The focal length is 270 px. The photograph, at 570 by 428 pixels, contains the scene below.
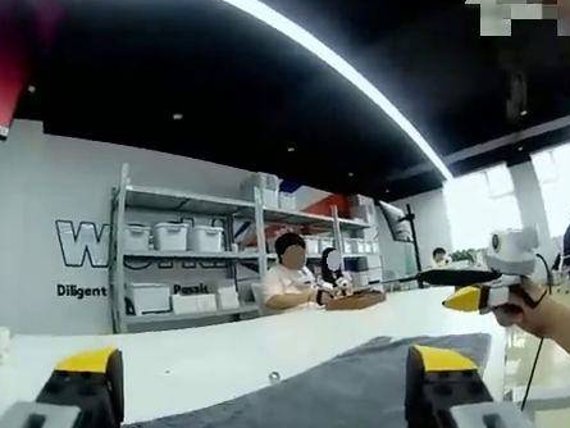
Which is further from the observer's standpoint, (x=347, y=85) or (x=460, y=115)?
(x=460, y=115)

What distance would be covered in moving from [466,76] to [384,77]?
1261 mm

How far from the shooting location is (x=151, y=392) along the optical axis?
35.7 centimetres

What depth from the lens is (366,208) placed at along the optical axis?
5.290m

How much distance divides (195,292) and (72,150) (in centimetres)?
219.3

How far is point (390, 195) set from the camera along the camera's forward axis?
637.2 centimetres

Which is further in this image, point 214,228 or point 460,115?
point 460,115

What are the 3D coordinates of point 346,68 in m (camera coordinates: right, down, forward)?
(0.547, -1.247, 2.042)

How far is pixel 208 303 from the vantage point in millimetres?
2587

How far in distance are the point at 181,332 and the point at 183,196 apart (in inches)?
67.56

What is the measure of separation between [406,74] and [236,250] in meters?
2.953

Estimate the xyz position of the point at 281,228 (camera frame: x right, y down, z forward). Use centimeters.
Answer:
(-5.9, 22.4, 414.0)

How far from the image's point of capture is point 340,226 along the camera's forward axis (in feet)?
15.192

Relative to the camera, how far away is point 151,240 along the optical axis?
7.608ft

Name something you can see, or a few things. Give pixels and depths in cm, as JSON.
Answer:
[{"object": "white table", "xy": [192, 367], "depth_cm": 53.4}]

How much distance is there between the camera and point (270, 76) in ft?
8.171

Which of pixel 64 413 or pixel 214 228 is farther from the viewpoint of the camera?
pixel 214 228

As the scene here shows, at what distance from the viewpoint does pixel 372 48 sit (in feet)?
7.633
